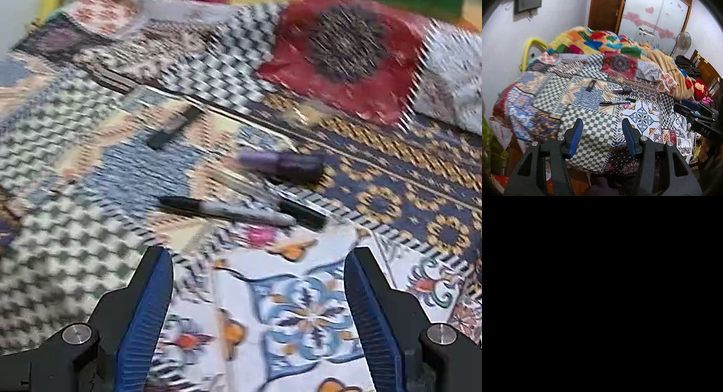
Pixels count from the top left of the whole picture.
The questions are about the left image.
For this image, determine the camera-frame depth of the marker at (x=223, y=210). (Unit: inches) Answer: Around 14.6 inches
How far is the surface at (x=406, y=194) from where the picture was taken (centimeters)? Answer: Around 35.7 centimeters
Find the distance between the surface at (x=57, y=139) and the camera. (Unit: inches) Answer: Around 18.8 inches
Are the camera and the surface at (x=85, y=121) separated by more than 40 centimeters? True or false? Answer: True
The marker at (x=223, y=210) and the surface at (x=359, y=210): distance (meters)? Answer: Around 0.125 meters
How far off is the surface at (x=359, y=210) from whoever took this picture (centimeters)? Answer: Around 35.5 centimeters
